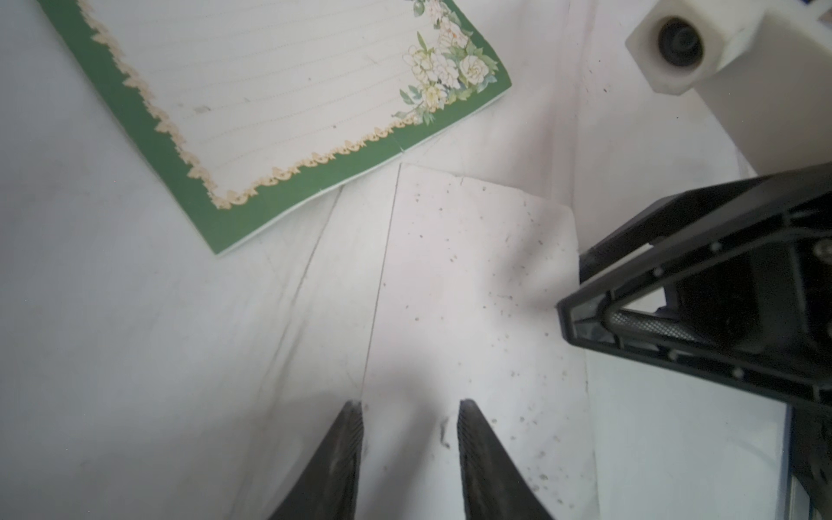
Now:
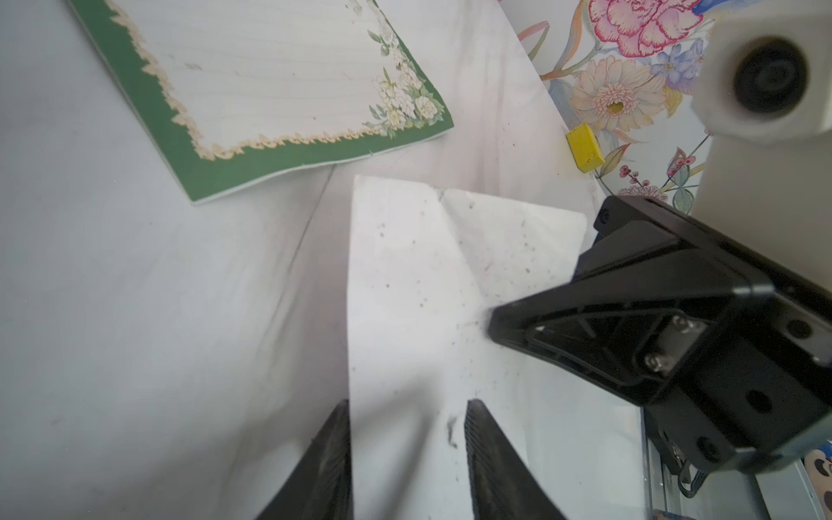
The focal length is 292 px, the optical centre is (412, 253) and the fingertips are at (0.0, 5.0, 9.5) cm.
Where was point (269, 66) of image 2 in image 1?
[283, 79]
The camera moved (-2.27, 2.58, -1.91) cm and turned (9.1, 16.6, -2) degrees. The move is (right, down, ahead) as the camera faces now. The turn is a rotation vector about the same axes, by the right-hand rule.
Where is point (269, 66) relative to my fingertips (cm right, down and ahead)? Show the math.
In image 1: (283, 79)
Lens distortion: small
Corrected for the turn = (283, 79) rotated by (-9.1, -16.6, 2) degrees = (188, 106)
Disparity in x = 188 − 269 = -81 px
Pixels from centre = 188 − 412 = -224 px
Depth = (focal length × move right − pixels from centre × move ahead) / disparity = (292 × (-2.27) − (-224) × (-1.91)) / (-81) = (-662.84 − 427.84) / (-81) = -1090.68 / (-81) = 13.5 cm
Right of the camera ≈ -6.6 cm
Down from the camera ≈ -8.1 cm
From the fingertips = (right, down, depth) − fingertips = (-6.6, -8.1, 13.5) − (0.0, 5.0, 9.5) = (-6.6, -13.1, 4.0) cm
Between the fingers? no
